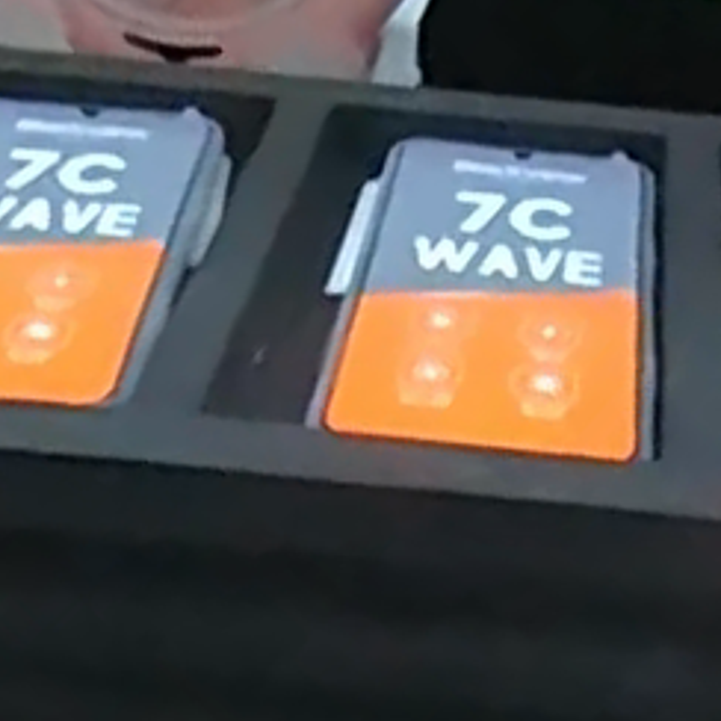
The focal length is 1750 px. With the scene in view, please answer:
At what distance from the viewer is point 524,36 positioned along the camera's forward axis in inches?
35.72

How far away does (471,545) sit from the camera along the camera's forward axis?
1.197 feet

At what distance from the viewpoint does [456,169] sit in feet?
1.666

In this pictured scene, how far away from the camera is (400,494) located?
35.8 cm

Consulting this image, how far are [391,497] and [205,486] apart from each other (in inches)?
1.49

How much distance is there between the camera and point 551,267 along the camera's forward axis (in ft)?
1.526

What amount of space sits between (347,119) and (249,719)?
0.662ft

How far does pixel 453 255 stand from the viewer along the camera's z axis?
46.8 cm

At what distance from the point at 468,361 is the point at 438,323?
0.058 ft

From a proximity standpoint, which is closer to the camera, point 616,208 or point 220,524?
point 220,524

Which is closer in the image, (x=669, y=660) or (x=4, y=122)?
(x=669, y=660)

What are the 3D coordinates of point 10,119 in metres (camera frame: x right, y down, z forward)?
(-0.101, -0.069, 0.527)

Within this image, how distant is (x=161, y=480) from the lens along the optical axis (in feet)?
1.186

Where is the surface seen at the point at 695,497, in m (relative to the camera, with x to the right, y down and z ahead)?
(0.070, 0.029, 0.361)

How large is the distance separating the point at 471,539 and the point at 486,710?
5.1cm

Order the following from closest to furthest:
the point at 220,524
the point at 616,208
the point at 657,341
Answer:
the point at 220,524 < the point at 657,341 < the point at 616,208

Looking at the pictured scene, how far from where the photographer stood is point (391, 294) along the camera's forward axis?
1.458 feet

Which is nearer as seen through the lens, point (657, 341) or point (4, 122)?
point (657, 341)

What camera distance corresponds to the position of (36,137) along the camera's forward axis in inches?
20.46

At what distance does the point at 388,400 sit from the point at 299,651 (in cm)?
6.1

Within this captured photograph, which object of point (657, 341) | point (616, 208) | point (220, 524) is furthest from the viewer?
point (616, 208)

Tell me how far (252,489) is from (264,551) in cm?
1.7

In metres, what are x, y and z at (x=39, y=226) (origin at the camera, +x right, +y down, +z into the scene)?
(-0.084, -0.035, 0.477)
